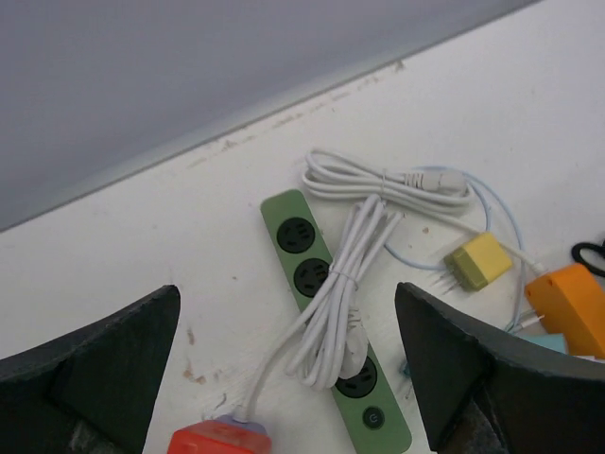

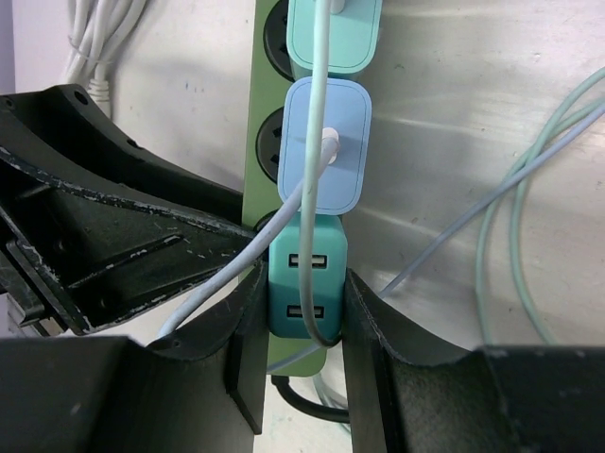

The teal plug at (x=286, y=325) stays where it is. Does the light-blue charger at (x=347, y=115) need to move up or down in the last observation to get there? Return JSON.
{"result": "down"}
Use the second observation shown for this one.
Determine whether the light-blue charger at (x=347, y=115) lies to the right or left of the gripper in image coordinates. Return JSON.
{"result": "right"}
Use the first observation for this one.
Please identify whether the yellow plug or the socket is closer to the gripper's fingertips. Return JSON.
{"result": "socket"}
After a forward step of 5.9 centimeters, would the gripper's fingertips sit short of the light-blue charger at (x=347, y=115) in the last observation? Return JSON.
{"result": false}
